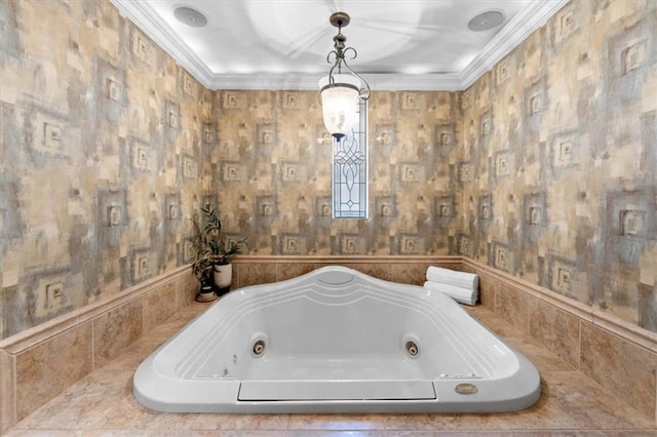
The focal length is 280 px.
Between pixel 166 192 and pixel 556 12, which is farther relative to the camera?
pixel 166 192

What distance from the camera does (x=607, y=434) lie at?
0.89 meters

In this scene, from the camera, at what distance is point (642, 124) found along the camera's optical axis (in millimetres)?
1014

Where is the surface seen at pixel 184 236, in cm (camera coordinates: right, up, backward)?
(-108, -13, -209)

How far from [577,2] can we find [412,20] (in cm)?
78

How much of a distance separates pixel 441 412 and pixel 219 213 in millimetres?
2150

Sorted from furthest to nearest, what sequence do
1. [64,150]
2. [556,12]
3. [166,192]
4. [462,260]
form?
[462,260]
[166,192]
[556,12]
[64,150]

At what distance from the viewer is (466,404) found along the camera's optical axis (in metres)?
0.97

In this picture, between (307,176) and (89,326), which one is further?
(307,176)

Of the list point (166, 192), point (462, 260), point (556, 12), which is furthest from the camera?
point (462, 260)

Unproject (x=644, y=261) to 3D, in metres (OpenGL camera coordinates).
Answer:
(1.13, -0.15, -1.01)

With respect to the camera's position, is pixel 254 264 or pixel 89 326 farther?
pixel 254 264

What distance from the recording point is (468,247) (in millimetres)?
2346

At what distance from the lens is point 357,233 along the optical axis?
8.16ft

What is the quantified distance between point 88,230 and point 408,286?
2.01 meters

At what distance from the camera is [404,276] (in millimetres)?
2463

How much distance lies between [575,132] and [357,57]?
4.90 feet

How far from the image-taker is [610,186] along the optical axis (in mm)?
1120

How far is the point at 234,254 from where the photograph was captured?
244cm

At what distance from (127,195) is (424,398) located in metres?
1.69

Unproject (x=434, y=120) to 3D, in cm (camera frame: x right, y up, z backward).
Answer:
(93, 86, -246)

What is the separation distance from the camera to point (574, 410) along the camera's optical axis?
0.99 meters

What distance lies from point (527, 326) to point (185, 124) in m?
2.62
